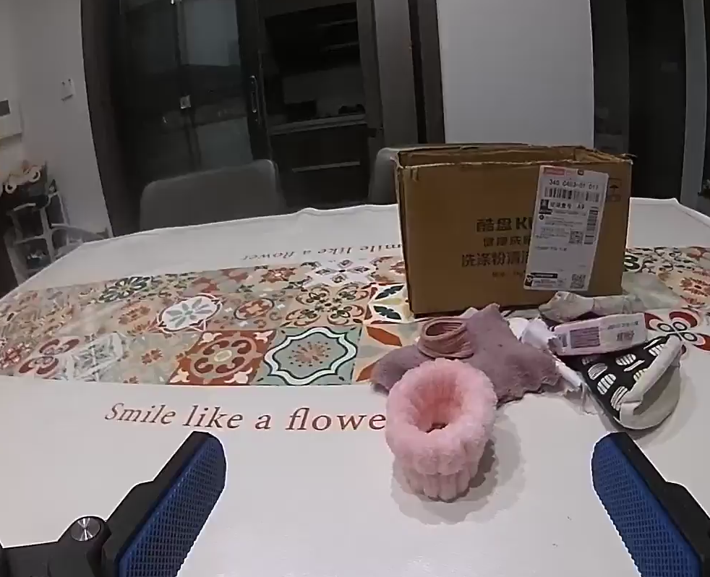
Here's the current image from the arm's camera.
> Please report the distance between the lens and the point at (40, 375).
[A] 303 mm
[B] 431 mm
B
> Please report the distance between the lens and the point at (427, 16).
[A] 1387 mm
[B] 327 mm
[C] 674 mm
A
> Please report the distance between the lens and the point at (567, 133).
[A] 7270 mm
[B] 4274 mm
[C] 2513 mm
[D] 1477 mm
D
> Please report the distance between the lens and the point at (110, 375).
[A] 250 mm
[B] 697 mm
[C] 418 mm
[D] 1163 mm
C
> Please report the distance between the lens and the point at (658, 341).
[A] 267 mm
[B] 1229 mm
[C] 572 mm
A
> Please report the distance between the lens and the point at (481, 439).
[A] 113 mm
[B] 226 mm
B
